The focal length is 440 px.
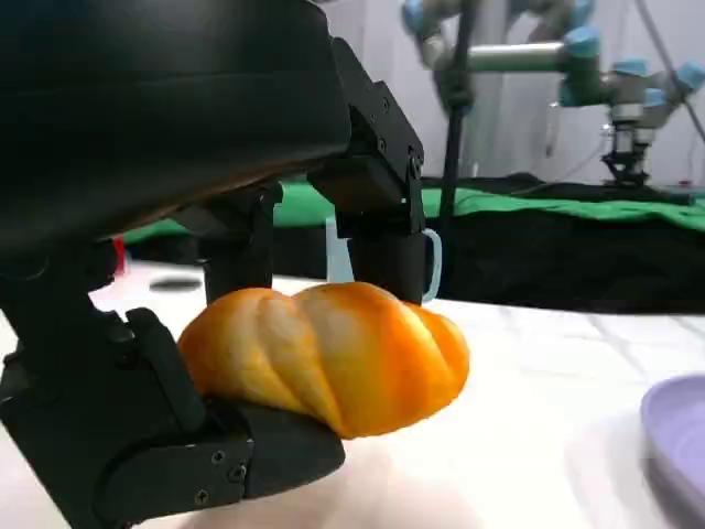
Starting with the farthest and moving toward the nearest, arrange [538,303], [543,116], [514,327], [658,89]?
[543,116] > [658,89] > [538,303] > [514,327]

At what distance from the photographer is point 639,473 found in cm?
20.6

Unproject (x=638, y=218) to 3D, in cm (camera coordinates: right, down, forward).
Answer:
(43.3, -7.4, 66.4)

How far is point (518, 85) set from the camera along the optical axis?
169.3cm

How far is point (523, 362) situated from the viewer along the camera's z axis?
0.329 m

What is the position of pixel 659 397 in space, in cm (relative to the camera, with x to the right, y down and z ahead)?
(15.1, 6.6, 21.5)

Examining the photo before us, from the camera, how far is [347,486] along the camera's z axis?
0.622 ft

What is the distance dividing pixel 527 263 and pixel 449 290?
0.123 metres

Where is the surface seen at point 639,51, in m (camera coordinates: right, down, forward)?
(1.129, -0.868, 1.722)

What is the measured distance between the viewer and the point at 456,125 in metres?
0.575

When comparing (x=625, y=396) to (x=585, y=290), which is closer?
(x=625, y=396)

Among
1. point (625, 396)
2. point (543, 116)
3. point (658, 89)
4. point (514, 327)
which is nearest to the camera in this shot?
point (625, 396)

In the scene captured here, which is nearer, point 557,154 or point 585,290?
point 585,290

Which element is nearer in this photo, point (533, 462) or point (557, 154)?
point (533, 462)

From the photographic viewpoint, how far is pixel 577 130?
1758mm

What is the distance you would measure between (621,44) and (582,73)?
0.979 metres

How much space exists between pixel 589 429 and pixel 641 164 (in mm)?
1137

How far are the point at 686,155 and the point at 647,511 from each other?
2049 mm

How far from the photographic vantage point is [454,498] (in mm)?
185

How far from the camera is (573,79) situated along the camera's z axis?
1043 mm

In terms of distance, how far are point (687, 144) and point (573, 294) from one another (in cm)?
156.2

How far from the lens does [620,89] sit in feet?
3.363

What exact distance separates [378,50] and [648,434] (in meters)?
1.858
